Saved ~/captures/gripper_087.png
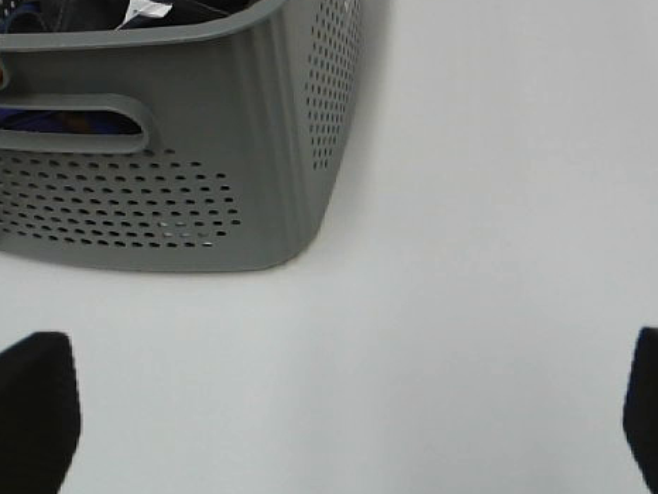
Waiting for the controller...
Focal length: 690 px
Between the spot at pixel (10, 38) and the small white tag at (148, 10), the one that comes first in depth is the spot at pixel (10, 38).
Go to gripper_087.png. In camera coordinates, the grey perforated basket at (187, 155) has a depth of 341 mm.
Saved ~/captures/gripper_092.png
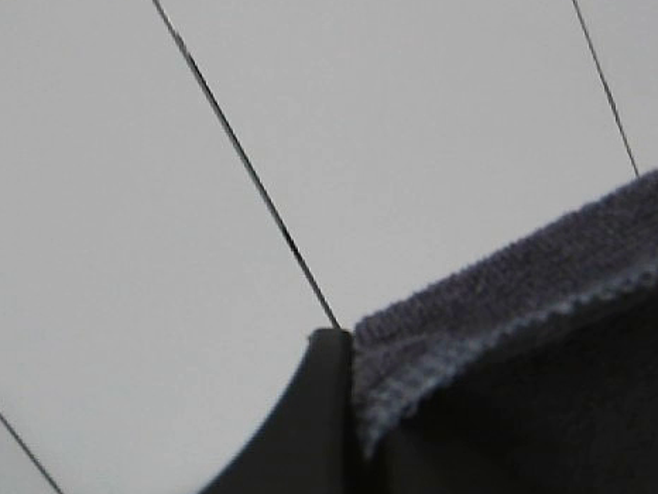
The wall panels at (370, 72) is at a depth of 760 mm.
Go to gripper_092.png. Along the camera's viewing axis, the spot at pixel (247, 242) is 795 mm out.
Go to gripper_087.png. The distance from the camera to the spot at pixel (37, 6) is 475 mm.
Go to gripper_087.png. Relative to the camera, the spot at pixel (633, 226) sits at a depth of 436 mm.
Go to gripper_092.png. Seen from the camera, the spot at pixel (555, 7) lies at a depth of 769 mm.
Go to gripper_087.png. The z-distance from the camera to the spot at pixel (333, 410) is 383 mm.
